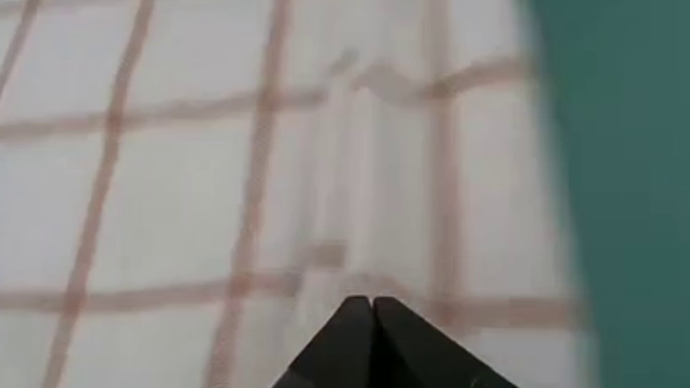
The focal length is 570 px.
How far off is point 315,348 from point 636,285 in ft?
0.35

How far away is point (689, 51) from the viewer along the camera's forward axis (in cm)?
18.2

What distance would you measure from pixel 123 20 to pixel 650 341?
209 mm

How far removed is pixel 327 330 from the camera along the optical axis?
0.289 feet

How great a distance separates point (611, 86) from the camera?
18.2cm

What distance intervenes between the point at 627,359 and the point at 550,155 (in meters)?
0.06

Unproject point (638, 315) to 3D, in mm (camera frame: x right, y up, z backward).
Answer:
(75, -31, -147)

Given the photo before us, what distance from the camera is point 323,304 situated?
160mm

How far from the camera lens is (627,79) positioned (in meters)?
0.18

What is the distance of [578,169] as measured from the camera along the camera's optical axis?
6.69 inches

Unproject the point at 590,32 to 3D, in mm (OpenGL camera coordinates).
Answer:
(81, 53, -194)

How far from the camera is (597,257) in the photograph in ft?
0.51

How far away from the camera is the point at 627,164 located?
6.61 inches
